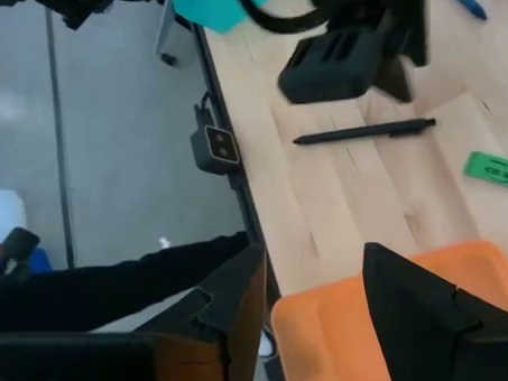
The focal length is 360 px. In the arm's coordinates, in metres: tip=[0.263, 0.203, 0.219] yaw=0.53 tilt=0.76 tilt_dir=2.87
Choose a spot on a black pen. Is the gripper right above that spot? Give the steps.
Black pen: at (407, 128)
Spot straight below the gripper: (449, 254)
Error right in the picture ≈ -0.028 m
Error up in the picture ≈ 0.111 m
Picture right, in the arm's axes = (cos(yaw), sin(yaw)) = (cos(0.53), sin(0.53)) = (0.863, 0.506)
Picture up, in the arm's axes = (-sin(yaw), cos(yaw)) = (-0.506, 0.863)
Move = error right · picture right + error up · picture up = -0.028 · (0.863, 0.506) + 0.111 · (-0.506, 0.863) = (-0.080, 0.082) m
New position = tip + move = (0.263, 0.203) + (-0.080, 0.082) = (0.183, 0.285) m
Length of the move = √((-0.080)² + 0.082²) = 0.115 m
Lined up (within 0.02 m)? 0.115 ≥ 0.02, so no
